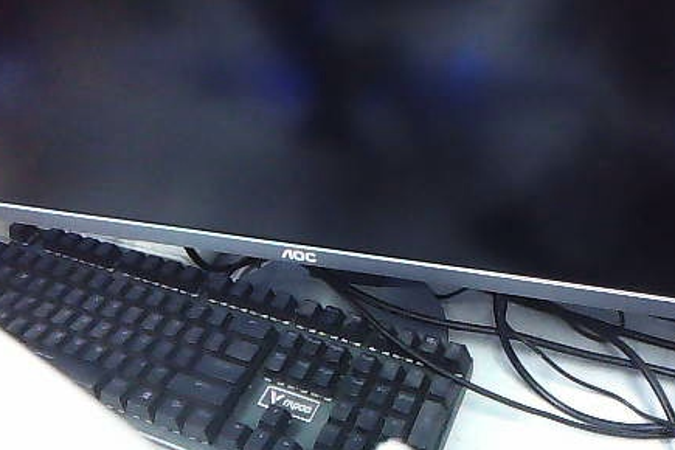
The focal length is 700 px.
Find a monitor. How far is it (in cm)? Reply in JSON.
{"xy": [560, 69], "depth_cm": 36.1}
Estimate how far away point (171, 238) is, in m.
0.482
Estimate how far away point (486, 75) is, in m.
0.370
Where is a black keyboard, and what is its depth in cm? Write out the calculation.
Location: (264, 382)
Endpoints: (165, 445), (232, 281)
Size in the image = √((232 − 165)² + (445 − 281)²) = 177 px
True size ≈ 13.5 cm
Distance = focal length × true size ÷ size in the image = 700 × 13.5 ÷ 177 = 53.4 cm
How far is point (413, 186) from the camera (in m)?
0.419
